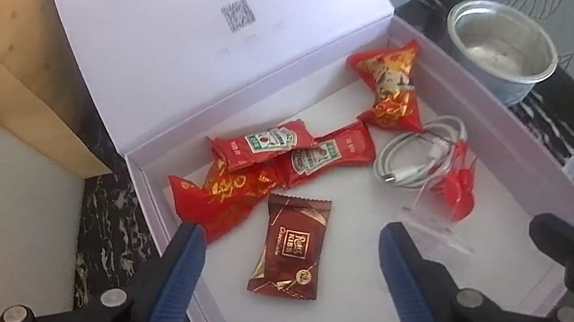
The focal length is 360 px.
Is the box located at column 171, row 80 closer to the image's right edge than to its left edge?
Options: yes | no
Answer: no
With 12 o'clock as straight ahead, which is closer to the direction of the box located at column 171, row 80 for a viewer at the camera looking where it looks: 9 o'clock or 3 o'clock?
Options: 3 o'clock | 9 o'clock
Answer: 9 o'clock
